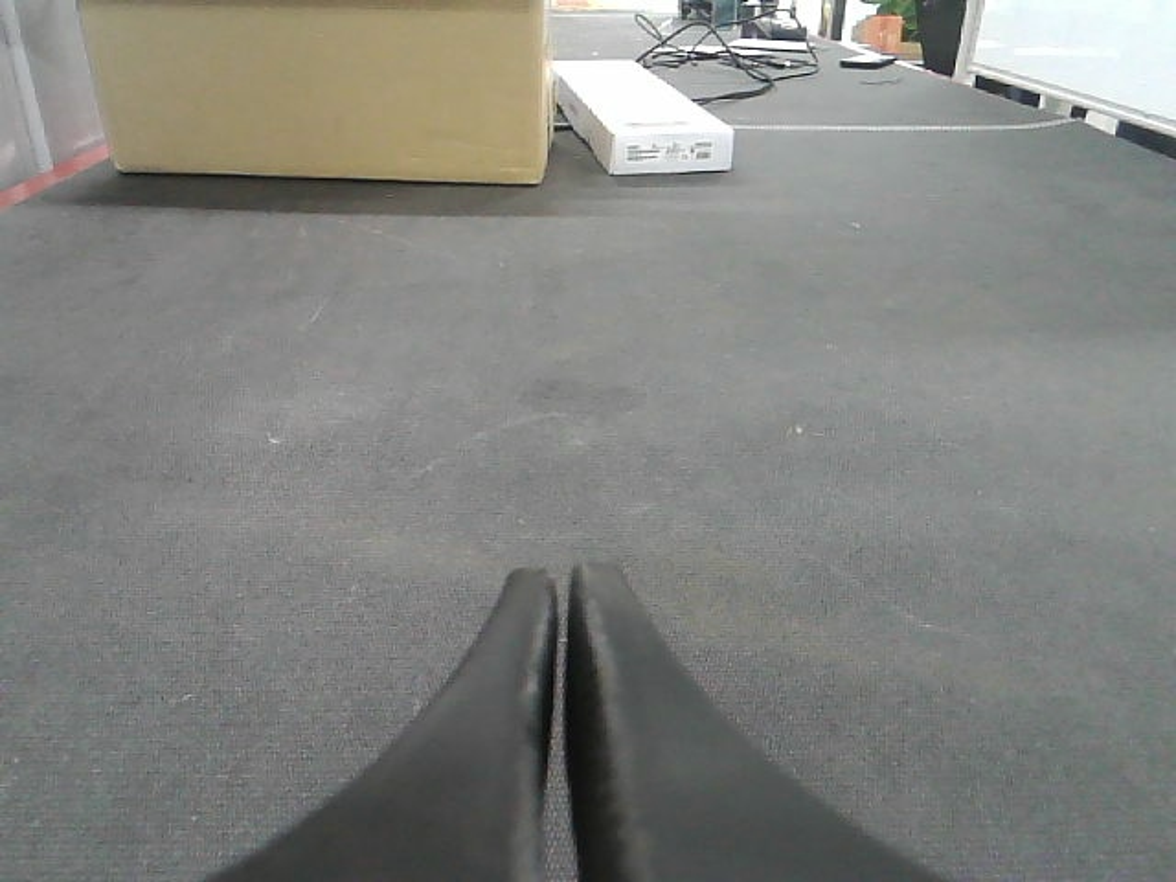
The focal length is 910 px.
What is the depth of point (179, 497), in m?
0.431
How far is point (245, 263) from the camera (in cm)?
73.6
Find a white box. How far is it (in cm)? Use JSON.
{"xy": [614, 124], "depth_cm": 104.1}
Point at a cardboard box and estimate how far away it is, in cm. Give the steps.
Location: (407, 90)
Edge pixels: (98, 91), (552, 91)
Span in the image = 552 − 98 = 454 px
Actual span ≈ 45.2 cm
Distance from the camera = focal length × actual span / span in the image = 910 × 45.2 / 454 = 90.6 cm
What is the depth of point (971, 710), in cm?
31.8
